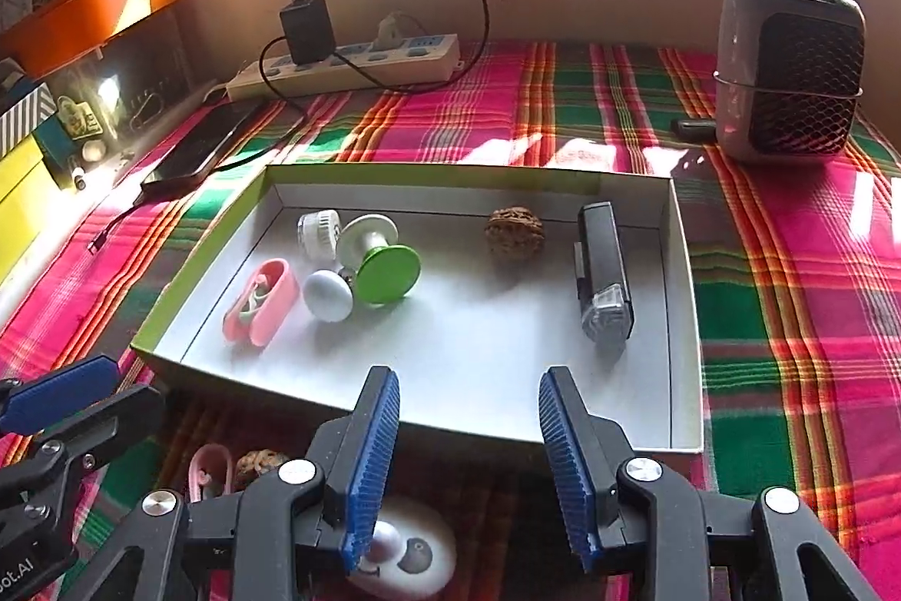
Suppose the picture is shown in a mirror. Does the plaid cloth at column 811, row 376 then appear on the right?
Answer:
no
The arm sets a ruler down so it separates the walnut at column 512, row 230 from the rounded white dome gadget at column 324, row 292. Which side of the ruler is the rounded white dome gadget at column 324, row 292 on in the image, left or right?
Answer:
left
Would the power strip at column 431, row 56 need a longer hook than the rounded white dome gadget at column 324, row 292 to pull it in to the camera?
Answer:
yes
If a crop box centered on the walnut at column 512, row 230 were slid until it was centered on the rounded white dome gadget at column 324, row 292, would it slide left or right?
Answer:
left
